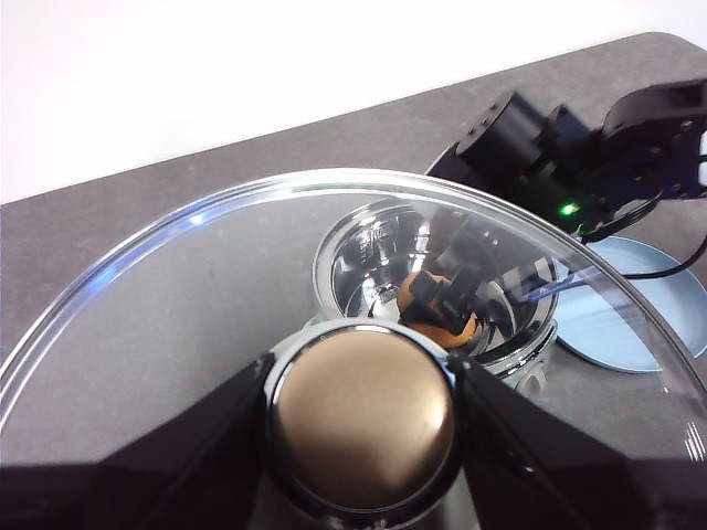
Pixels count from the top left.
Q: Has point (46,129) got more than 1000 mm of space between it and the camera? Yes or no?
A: No.
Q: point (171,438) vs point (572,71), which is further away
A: Point (572,71).
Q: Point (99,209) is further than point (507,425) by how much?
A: Approximately 684 mm.
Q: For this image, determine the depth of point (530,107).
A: Approximately 363 mm.
